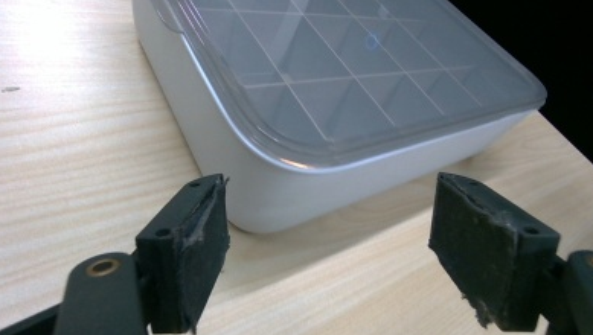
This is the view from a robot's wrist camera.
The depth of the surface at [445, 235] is 9.2 centimeters.
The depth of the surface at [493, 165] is 36.0 centimeters.
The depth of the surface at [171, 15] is 17.8 centimeters.
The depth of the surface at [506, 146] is 39.7 centimeters.
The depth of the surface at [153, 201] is 19.7 centimeters.
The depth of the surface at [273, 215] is 18.6 centimeters.
